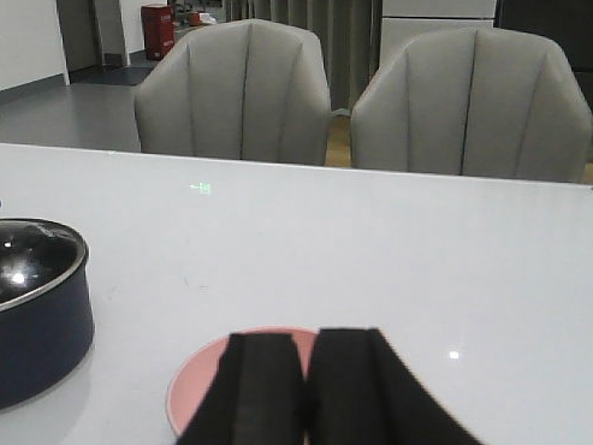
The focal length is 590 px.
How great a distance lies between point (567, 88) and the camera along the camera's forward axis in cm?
119.2

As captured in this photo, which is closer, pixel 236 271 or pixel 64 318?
pixel 64 318

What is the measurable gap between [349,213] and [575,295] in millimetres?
294

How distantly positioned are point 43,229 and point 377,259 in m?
0.35

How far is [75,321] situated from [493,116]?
1.06 metres

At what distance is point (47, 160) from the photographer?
1.00 metres

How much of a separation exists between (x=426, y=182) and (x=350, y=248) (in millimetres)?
250

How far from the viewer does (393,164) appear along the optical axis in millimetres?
1322

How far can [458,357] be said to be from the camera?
0.51m

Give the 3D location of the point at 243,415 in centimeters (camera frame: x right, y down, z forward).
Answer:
(-0.8, 2.8, 8.8)

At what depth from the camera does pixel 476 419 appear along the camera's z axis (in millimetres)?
445

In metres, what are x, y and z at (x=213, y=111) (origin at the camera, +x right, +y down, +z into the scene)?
(-0.208, -0.278, 1.476)

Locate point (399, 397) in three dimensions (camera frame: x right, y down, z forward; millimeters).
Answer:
(16, 27, 91)

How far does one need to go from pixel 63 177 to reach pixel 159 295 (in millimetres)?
422

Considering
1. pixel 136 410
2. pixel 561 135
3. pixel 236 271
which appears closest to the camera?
pixel 136 410

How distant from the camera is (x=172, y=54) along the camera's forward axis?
1.45m

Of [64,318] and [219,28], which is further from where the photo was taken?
[219,28]

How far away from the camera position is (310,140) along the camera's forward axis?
134.5cm

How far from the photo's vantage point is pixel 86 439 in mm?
428

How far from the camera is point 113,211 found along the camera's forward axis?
80.6 centimetres

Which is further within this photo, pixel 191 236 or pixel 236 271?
pixel 191 236

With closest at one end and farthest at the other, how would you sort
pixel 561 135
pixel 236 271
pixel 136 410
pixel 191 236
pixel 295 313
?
1. pixel 136 410
2. pixel 295 313
3. pixel 236 271
4. pixel 191 236
5. pixel 561 135

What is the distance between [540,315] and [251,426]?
541 millimetres
